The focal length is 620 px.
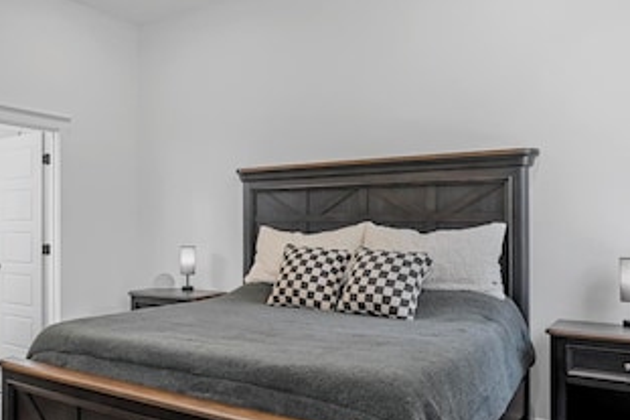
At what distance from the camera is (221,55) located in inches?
201

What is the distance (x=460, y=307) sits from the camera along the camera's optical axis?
3.37 m

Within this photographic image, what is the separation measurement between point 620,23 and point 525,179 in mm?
963

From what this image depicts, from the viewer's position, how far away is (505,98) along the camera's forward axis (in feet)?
13.3

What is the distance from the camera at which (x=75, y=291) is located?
4910 mm

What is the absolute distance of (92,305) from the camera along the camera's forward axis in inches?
199

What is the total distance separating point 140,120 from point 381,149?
2388 millimetres

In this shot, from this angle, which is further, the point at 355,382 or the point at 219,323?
the point at 219,323

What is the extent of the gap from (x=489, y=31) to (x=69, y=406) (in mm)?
3273

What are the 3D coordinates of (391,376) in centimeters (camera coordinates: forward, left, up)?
(207, -24, -54)

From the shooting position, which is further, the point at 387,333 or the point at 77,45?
the point at 77,45

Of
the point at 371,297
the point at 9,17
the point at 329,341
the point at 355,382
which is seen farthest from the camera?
the point at 9,17

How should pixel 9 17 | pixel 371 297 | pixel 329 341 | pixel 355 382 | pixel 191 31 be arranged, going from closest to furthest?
pixel 355 382, pixel 329 341, pixel 371 297, pixel 9 17, pixel 191 31

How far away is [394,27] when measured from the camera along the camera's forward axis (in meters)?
4.38

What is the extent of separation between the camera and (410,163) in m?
4.09

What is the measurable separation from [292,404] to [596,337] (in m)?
1.78

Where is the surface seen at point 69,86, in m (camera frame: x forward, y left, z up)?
(4.85, 2.03, 1.02)

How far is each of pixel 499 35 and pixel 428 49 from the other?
44 cm

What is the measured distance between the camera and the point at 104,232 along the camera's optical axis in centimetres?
518

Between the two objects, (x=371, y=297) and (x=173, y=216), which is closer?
(x=371, y=297)

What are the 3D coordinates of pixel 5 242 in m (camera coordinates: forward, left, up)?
(5.26, 2.83, -0.30)

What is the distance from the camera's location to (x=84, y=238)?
4989 millimetres

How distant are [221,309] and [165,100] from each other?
8.60 feet
